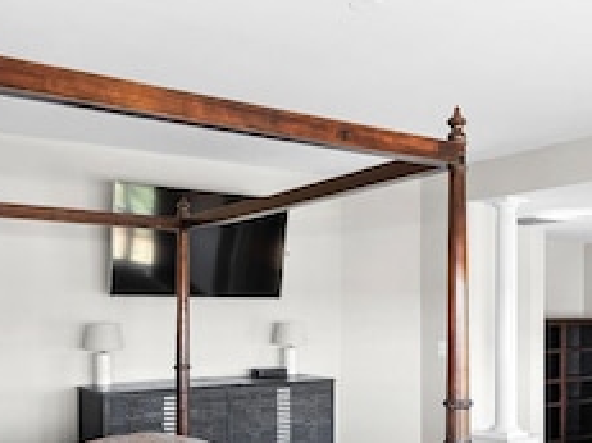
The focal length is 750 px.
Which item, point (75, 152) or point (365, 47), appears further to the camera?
point (75, 152)

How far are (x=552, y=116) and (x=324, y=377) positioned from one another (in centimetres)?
249

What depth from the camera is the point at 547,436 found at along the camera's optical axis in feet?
21.4

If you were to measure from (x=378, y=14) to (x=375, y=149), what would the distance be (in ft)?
3.30

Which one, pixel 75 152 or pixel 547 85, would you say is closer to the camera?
pixel 547 85

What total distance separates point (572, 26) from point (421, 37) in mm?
567

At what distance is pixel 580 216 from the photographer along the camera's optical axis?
5.70 metres

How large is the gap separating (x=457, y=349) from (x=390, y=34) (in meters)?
1.45

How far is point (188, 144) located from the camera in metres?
4.92

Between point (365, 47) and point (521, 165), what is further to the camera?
point (521, 165)

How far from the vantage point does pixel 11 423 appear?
176 inches

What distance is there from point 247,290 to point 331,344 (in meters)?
0.87

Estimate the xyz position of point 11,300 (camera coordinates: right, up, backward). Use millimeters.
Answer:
(-1651, -495, -4596)

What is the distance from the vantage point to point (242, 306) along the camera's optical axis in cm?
537

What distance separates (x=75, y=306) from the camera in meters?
4.77

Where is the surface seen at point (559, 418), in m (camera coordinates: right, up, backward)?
(2.45, -1.83, -6.58)

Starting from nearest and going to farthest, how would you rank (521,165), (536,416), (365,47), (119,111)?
(119,111) < (365,47) < (521,165) < (536,416)

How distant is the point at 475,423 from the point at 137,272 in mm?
2586

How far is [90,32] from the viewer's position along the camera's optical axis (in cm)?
310

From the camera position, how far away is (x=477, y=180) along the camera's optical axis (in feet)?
16.9

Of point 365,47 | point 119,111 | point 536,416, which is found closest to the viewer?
point 119,111

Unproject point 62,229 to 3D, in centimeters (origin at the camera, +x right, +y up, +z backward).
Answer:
(-139, -8, -476)

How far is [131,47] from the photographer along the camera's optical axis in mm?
3239
